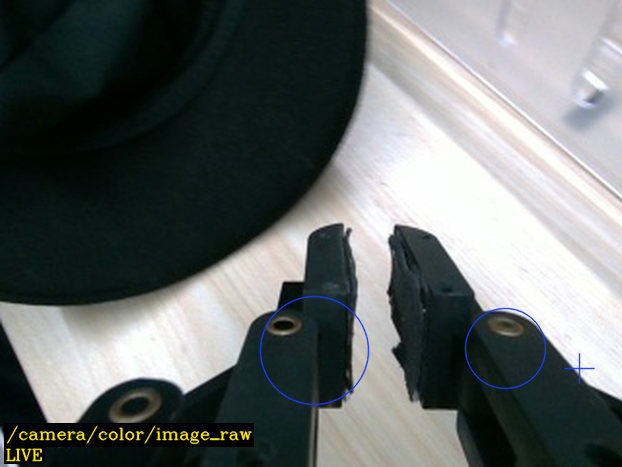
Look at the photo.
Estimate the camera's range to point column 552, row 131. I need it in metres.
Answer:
0.181 meters
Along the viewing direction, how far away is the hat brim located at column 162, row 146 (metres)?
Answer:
0.190 meters
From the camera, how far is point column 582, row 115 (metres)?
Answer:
0.182 meters
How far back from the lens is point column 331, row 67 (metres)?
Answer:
0.192 meters
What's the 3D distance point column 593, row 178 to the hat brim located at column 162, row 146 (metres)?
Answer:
0.187 meters
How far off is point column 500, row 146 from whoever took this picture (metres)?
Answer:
0.183 meters
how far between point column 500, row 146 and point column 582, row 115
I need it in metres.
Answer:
0.040 meters
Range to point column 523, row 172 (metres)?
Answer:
0.177 meters
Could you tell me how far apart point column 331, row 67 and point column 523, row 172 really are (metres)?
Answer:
0.097 meters
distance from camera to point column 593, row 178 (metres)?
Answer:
0.172 meters
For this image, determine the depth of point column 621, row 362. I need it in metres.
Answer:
0.144 meters
